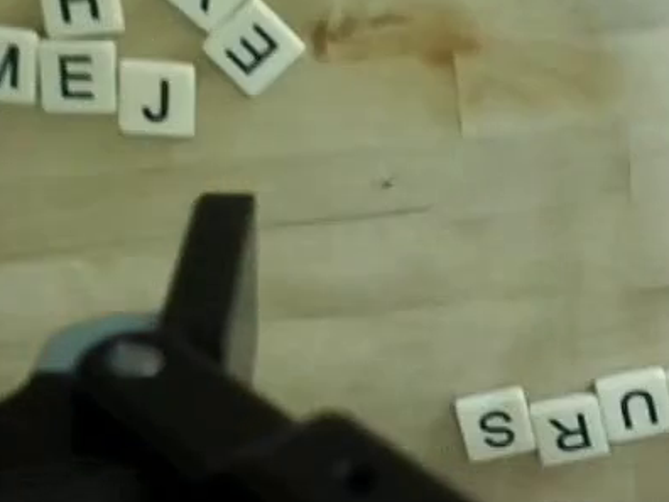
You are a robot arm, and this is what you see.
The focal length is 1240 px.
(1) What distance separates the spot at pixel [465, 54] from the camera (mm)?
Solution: The depth is 301 mm.
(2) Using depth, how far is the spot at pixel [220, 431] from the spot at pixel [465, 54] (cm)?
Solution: Roughly 20.9 cm in a straight line.
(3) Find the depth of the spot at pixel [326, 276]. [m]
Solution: Depth: 0.327 m.
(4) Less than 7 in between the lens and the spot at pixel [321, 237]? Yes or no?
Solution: no
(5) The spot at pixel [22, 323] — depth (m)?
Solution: Close to 0.336 m.
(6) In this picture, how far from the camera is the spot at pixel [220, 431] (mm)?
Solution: Maybe 106 mm.
